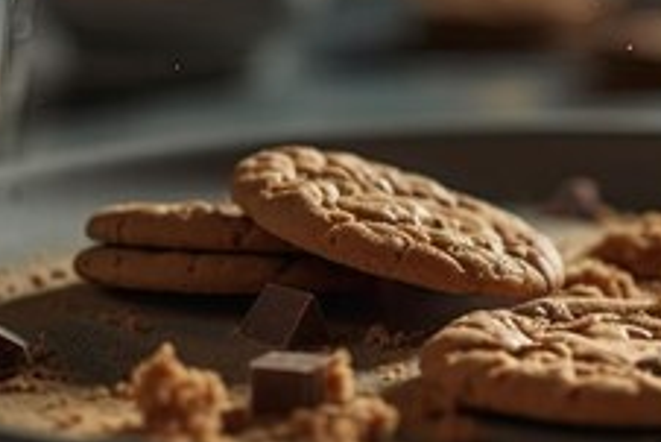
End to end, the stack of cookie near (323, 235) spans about 0.078 meters.
